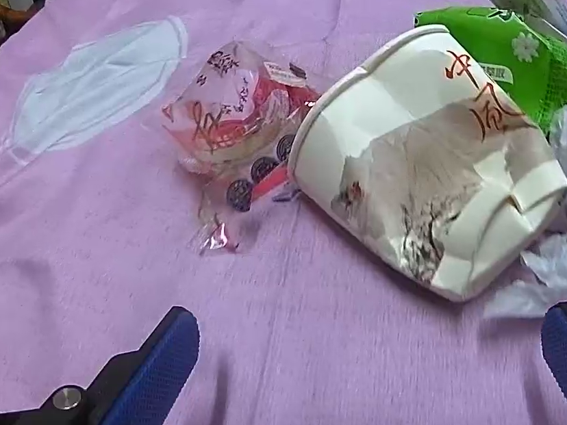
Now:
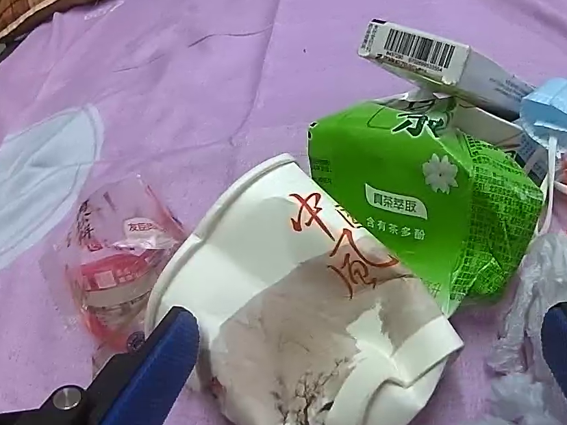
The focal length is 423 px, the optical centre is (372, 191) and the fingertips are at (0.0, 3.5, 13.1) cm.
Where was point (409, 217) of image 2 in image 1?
[499, 82]
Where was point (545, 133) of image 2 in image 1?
out of view
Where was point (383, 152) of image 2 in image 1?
[481, 31]
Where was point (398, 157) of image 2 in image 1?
[492, 35]
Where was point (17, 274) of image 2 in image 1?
[100, 144]
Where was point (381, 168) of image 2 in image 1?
[478, 43]
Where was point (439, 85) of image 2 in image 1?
out of view
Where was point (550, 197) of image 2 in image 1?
out of view
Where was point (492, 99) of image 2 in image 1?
[554, 15]
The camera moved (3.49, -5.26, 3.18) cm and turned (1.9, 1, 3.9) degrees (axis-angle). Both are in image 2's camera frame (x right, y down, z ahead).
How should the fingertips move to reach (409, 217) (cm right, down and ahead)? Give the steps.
Match in image 1: (499, 82)
Lens distortion: small
Corrected for the turn = (499, 82) rotated by (-1.9, -1, -3.9) degrees = (483, 89)
Shift in y = 89 - 217 = -128 px
Pixels from centre = 89 - 191 = -102 px
Depth = (focal length × move down - pixels from centre × move ahead) / shift = (423 × (-5.26) - (-102) × 3.18) / (-128) = (-2224.98 - (-324.36)) / (-128) = -1900.62 / (-128) = 14.8 cm
Right of the camera = (x - centre x) × depth / focal length = (409 - 372) × 14.8 / 423 = 1.3 cm
Down from the camera = (y - centre y) × depth / focal length = (217 - 191) × 14.8 / 423 = 0.9 cm
Offset = (right, down, depth) - fingertips = (1.3, 0.9, 14.8) - (0.0, 3.5, 13.1) = (1.3, -2.6, 1.7) cm
If I closed now, would that point be between the fingertips? no
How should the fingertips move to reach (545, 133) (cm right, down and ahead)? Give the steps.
Match in image 1: out of view, so can't triangulate
Depth by eye ≈ 16.4 cm
Right of the camera ≈ 7.2 cm
Down from the camera ≈ -2.4 cm
Offset = (right, down, depth) - fingertips = (7.2, -2.4, 16.4) - (0.0, 3.5, 13.1) = (7.2, -5.9, 3.3) cm
If I closed now, would that point be between the fingertips? no
